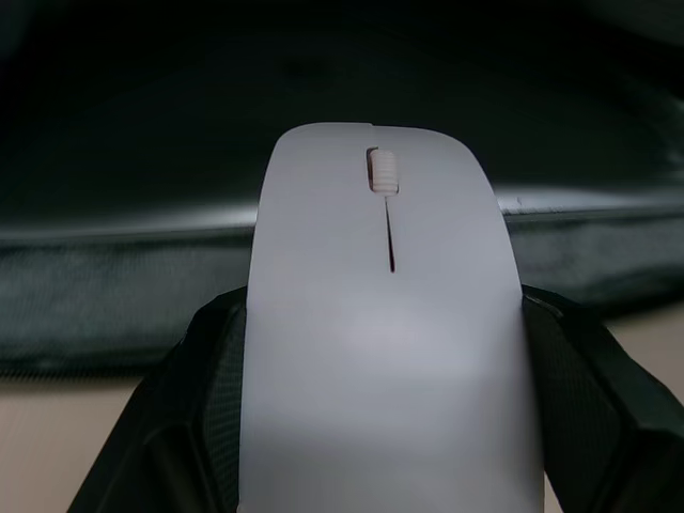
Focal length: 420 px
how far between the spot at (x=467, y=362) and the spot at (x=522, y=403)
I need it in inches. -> 0.5 in
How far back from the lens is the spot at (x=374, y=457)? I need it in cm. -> 7.2 cm
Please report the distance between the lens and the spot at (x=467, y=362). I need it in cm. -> 7.9 cm
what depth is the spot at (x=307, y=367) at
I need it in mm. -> 77 mm
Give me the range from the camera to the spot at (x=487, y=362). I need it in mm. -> 79 mm
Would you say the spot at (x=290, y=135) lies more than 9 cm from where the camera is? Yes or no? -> Yes
